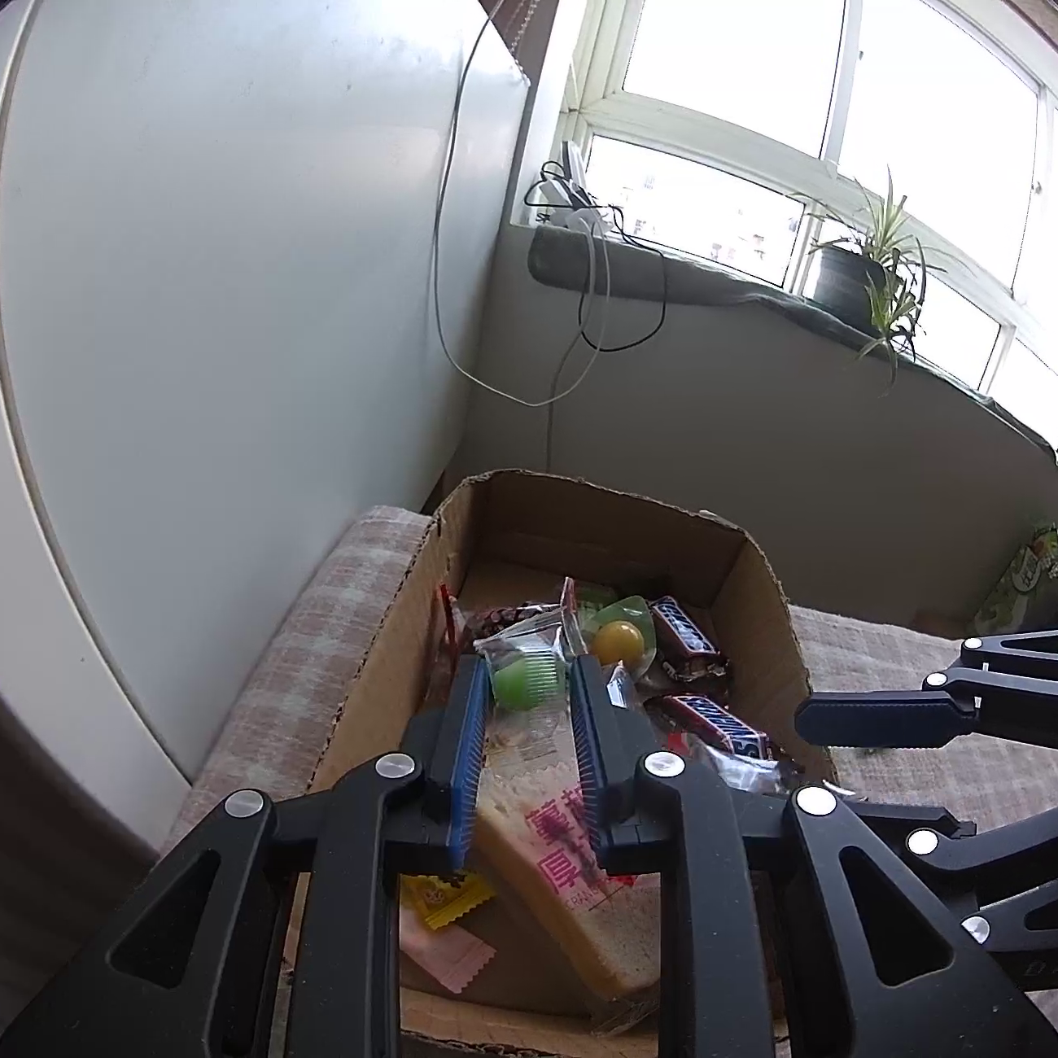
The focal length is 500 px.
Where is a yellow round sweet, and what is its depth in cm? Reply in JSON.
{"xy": [617, 640], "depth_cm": 23.9}
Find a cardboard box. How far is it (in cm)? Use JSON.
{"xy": [504, 541], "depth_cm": 30.1}
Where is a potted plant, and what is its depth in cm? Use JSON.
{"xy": [884, 303], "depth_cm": 44.9}
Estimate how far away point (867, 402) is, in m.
0.603
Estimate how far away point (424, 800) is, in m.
0.073
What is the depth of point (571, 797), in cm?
14.8
